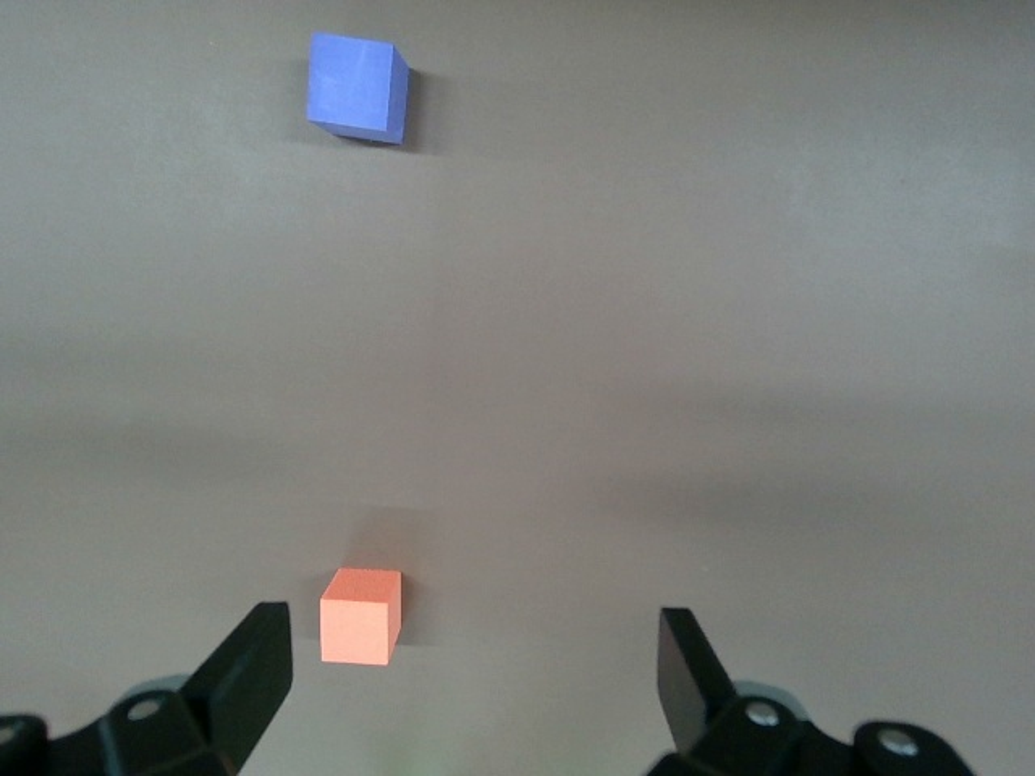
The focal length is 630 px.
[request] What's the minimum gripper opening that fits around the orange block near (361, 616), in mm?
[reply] 72 millimetres
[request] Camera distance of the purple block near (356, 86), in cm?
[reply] 45 centimetres
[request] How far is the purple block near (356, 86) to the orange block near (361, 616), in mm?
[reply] 434 millimetres
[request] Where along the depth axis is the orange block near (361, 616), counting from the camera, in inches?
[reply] 22 inches
